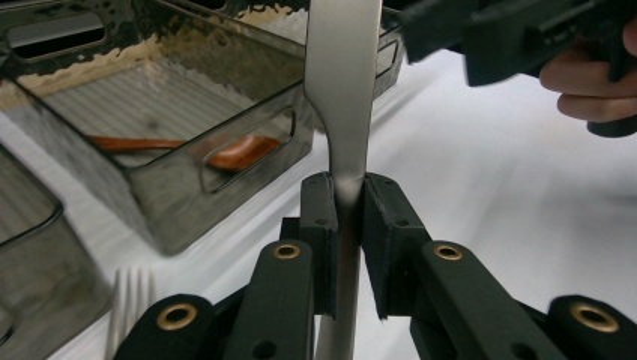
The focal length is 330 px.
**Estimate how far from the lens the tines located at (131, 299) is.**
18.5 cm

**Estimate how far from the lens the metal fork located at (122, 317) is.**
17.7 cm

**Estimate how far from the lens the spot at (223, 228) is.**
22.4 cm

